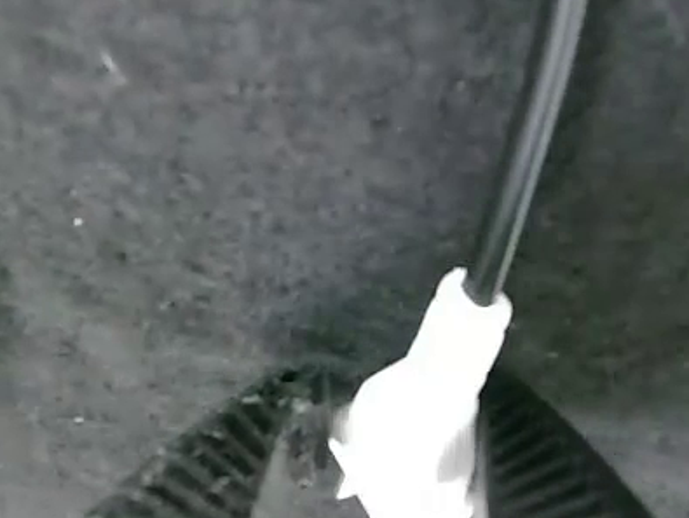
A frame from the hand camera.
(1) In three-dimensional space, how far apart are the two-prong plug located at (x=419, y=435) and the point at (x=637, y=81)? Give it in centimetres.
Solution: About 5.1 cm
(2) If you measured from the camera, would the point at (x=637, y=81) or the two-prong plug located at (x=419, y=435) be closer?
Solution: The point at (x=637, y=81)
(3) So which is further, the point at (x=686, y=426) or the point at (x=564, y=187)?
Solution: The point at (x=686, y=426)
